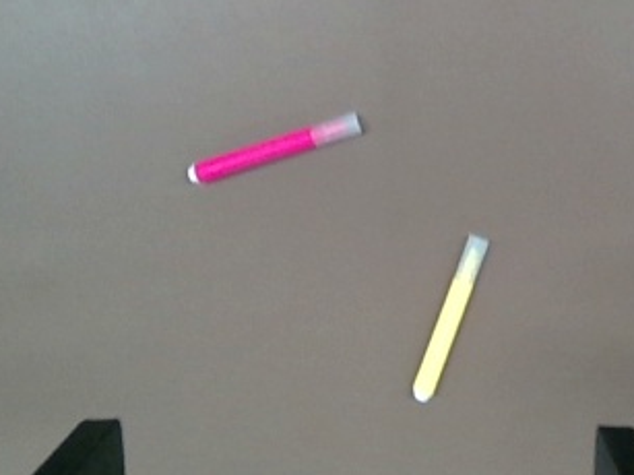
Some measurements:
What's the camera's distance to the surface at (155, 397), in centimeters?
66.0

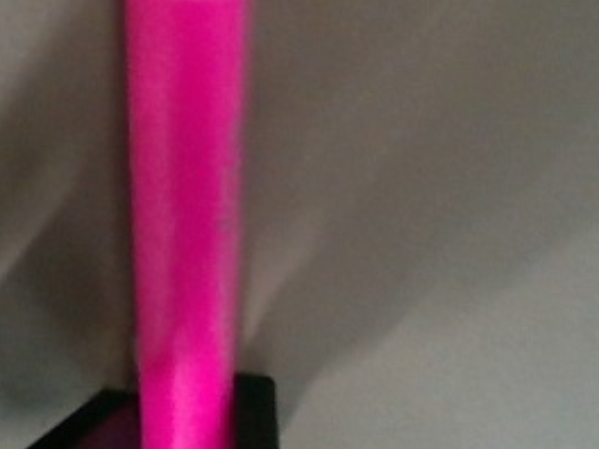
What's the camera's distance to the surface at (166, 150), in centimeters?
12.0

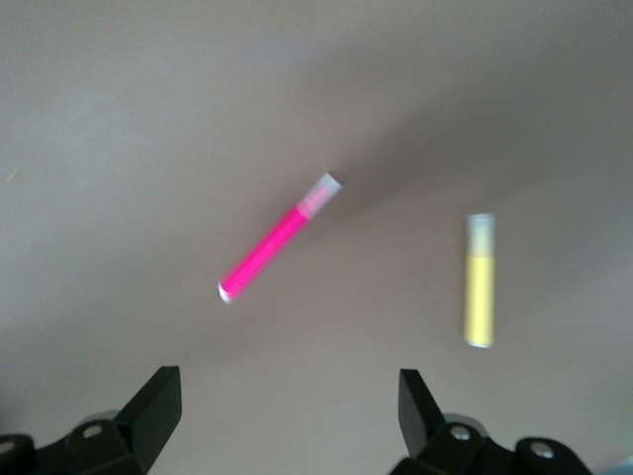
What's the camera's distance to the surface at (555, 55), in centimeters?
27.2

